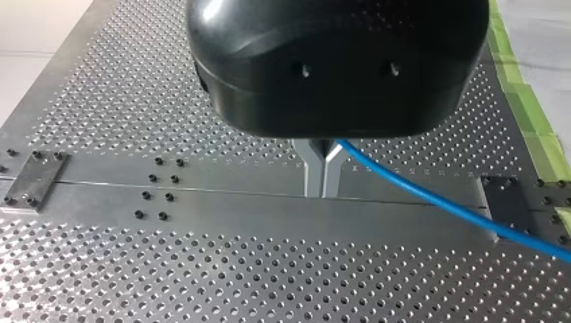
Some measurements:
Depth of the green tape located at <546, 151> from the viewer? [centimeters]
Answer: 60.0 cm.
